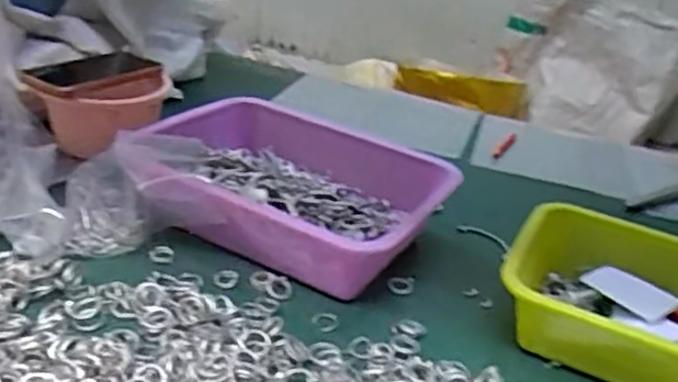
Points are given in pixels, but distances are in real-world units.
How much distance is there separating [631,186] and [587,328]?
1.353 feet

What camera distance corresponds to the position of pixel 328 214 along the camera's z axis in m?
0.687

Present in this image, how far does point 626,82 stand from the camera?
149.3cm

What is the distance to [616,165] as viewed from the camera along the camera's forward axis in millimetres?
928

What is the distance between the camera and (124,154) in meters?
0.637

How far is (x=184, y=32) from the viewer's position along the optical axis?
1004mm

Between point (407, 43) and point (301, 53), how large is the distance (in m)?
0.373

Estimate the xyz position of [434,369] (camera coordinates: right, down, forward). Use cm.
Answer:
(7.4, 13.8, 52.6)

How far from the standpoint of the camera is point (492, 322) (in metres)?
0.612

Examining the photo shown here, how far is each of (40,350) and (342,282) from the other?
0.261 metres

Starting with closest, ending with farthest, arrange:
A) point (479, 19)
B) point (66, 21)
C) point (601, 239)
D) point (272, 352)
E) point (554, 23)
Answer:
point (272, 352) → point (601, 239) → point (66, 21) → point (554, 23) → point (479, 19)

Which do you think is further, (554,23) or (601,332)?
(554,23)

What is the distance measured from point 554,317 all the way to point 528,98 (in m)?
1.146

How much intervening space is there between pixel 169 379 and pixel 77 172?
28.9 cm

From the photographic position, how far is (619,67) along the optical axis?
1488 millimetres

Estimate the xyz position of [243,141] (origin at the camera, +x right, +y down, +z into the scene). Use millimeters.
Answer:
(-108, -56, 764)

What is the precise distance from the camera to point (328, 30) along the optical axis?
205.7cm

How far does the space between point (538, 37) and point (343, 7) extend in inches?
25.49

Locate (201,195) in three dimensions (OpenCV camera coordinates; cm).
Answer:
(-12.2, 0.4, 60.1)

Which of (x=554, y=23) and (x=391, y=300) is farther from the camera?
(x=554, y=23)

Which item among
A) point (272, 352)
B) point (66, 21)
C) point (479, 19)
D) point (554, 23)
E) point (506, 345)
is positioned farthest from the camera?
point (479, 19)

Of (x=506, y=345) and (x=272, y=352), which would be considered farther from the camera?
(x=506, y=345)

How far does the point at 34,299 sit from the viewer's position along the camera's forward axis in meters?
0.560
